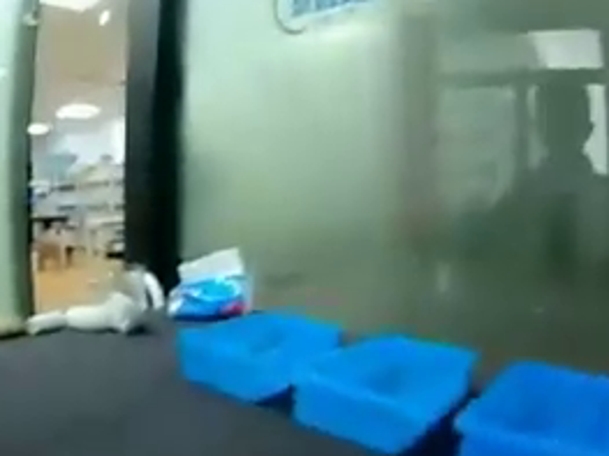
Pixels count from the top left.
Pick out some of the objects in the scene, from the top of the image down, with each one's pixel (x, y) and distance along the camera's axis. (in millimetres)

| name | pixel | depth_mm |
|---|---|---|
| blue plastic bin | [258, 357] | 472 |
| blue plastic bin | [376, 422] | 371 |

